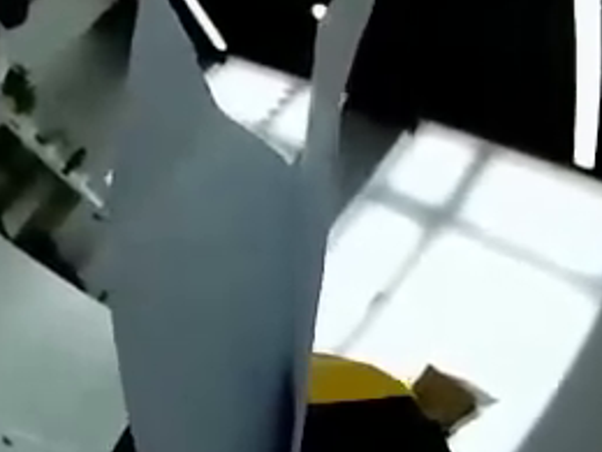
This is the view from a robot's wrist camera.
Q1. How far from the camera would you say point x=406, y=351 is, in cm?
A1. roughly 261.2 cm

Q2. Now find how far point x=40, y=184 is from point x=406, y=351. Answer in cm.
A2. roughly 282.0 cm

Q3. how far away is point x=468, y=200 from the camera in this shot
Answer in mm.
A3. roughly 2949 mm

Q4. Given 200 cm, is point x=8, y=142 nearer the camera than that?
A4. no

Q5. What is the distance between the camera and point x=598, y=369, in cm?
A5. roughly 211.6 cm

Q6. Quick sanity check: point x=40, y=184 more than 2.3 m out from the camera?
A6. yes

